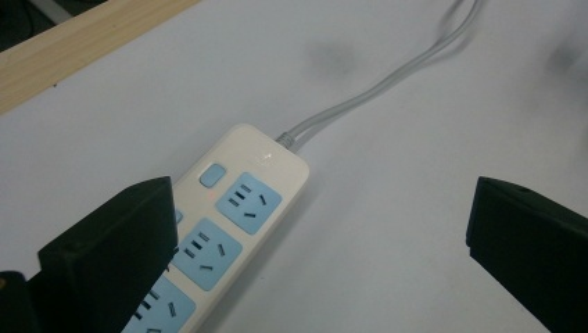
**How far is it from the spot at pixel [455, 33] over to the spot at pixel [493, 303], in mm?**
284 millimeters

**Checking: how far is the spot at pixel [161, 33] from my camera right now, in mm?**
307 millimeters

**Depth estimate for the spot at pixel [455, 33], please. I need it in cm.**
34.3 centimeters

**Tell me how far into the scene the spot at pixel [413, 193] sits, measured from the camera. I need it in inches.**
10.0 inches

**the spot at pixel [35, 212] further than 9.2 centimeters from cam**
yes

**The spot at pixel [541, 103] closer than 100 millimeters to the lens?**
no

